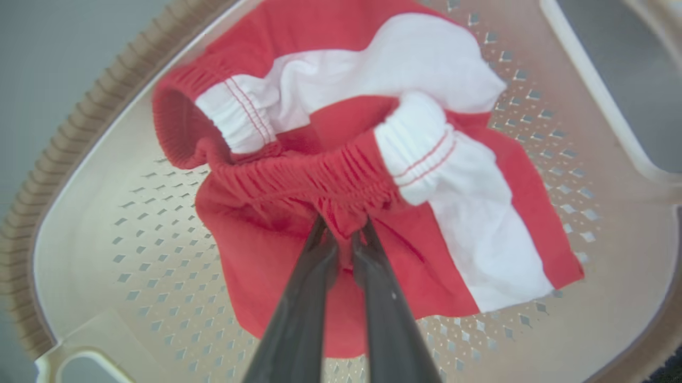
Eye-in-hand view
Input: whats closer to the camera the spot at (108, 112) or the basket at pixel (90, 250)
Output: That would be the spot at (108, 112).
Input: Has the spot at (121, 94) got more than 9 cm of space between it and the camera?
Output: Yep.
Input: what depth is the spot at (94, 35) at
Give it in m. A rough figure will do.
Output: It's 0.24 m away.
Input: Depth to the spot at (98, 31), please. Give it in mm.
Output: Maybe 237 mm.
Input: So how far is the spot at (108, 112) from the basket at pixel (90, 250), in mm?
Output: Roughly 100 mm in a straight line.
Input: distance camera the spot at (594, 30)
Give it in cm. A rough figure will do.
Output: Depth: 22 cm.
